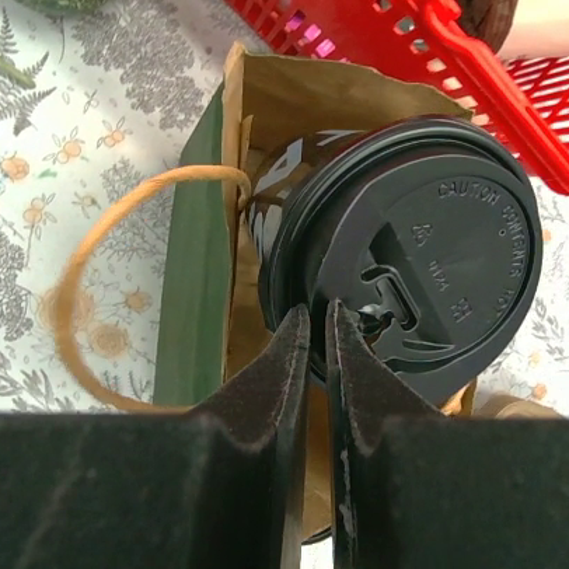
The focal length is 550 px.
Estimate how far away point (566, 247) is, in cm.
62.8
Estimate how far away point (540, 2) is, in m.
0.377
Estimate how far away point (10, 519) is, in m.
0.031
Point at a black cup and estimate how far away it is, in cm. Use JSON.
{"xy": [405, 220], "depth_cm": 14.7}
